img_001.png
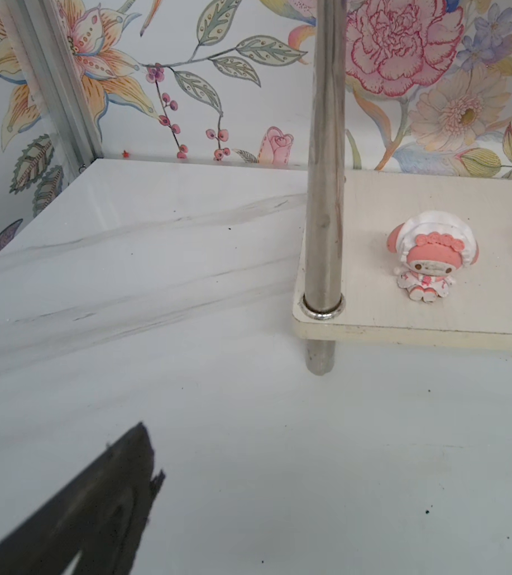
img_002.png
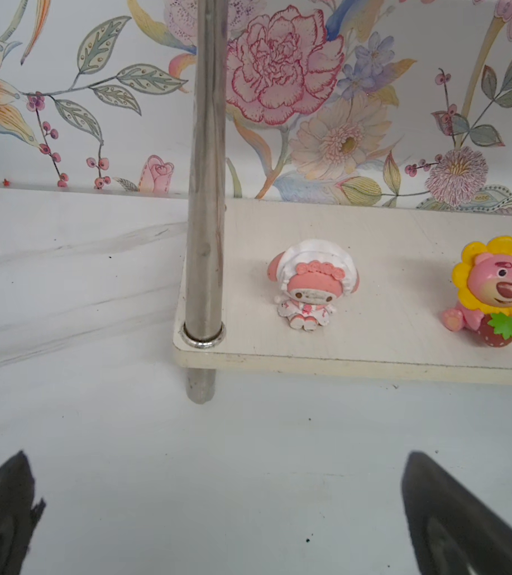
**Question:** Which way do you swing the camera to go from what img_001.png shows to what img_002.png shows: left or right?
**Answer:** right

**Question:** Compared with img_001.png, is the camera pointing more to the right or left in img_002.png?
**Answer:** right

